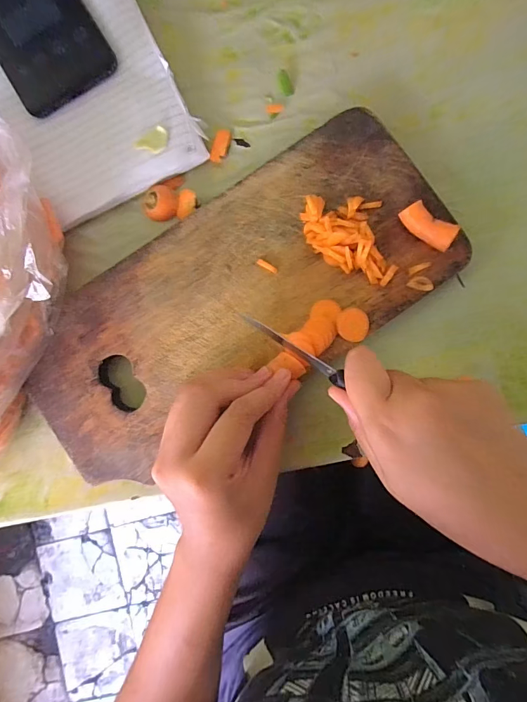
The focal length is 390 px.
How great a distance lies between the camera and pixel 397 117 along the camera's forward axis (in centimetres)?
27.4

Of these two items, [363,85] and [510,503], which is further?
[363,85]

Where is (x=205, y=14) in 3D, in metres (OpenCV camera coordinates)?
(-0.043, -0.247, 0.283)

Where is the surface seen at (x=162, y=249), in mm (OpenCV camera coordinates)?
(-69, -69, 265)

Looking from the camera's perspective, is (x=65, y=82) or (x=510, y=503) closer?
(x=510, y=503)

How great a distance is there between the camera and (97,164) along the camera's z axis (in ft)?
0.897

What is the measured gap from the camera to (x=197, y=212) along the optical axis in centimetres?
26.8

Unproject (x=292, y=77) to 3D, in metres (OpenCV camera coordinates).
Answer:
(0.020, -0.198, 0.279)

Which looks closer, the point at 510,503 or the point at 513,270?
the point at 510,503

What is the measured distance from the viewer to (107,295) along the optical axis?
0.866ft

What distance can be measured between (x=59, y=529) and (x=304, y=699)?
3.357ft

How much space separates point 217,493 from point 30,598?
117.8 centimetres

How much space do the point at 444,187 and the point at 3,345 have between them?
302mm

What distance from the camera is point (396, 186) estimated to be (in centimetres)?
25.8

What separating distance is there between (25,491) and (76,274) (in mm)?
158

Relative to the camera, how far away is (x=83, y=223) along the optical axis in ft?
0.893

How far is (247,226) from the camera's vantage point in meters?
0.265

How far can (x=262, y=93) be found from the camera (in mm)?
280

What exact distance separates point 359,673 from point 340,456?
0.430ft

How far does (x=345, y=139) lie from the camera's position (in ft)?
0.866

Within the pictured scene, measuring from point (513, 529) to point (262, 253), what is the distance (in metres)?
0.205
